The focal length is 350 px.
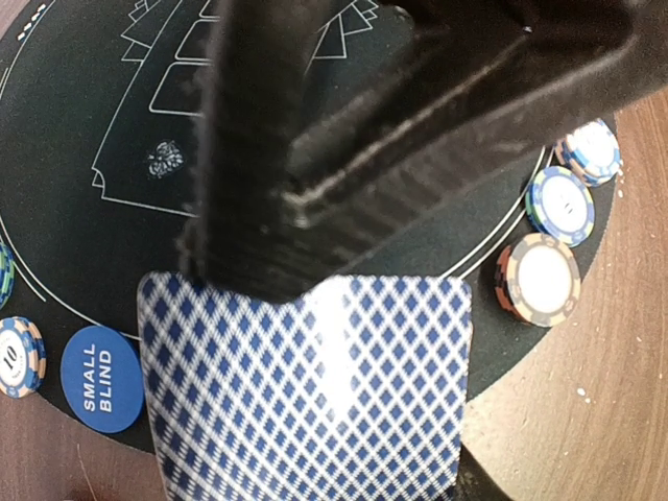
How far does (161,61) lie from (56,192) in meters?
0.09

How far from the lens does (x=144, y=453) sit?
0.408 feet

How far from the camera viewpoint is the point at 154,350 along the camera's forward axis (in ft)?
0.16

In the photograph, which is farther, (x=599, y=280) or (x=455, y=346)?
(x=599, y=280)

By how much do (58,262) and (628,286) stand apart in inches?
11.76

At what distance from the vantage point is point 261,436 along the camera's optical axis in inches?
2.18

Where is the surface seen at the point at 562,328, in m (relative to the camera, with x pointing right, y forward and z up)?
(0.105, 0.144, -0.032)

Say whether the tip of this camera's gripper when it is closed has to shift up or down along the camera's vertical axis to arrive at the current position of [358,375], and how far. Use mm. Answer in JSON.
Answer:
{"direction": "up", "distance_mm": 33}

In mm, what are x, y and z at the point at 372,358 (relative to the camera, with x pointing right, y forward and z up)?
(5, 61, -17)

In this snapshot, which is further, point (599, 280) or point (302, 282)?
point (599, 280)

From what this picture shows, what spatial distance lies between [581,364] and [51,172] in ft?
0.97

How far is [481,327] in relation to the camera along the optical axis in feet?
0.46

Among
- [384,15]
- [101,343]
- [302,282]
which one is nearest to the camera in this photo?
[302,282]

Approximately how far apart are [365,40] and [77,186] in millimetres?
170

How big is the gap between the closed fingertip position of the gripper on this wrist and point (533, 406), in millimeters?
98

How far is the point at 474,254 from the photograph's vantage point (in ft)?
0.47

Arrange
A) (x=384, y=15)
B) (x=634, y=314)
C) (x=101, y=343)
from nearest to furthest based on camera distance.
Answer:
(x=101, y=343) < (x=634, y=314) < (x=384, y=15)

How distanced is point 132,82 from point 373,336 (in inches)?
7.47

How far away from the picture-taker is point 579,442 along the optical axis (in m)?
0.13

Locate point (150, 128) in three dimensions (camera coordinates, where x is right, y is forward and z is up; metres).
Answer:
(-0.096, 0.148, 0.066)

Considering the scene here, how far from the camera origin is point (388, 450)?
0.06 meters

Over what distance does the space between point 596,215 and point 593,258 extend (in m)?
0.02

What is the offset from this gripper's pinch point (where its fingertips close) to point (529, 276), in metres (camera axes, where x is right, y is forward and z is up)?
(0.075, 0.038, 0.047)

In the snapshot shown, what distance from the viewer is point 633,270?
0.15m

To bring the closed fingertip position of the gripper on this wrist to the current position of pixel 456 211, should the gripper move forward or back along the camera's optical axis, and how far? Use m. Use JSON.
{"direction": "forward", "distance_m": 0.055}

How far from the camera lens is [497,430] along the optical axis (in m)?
0.13

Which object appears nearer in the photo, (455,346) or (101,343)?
(455,346)
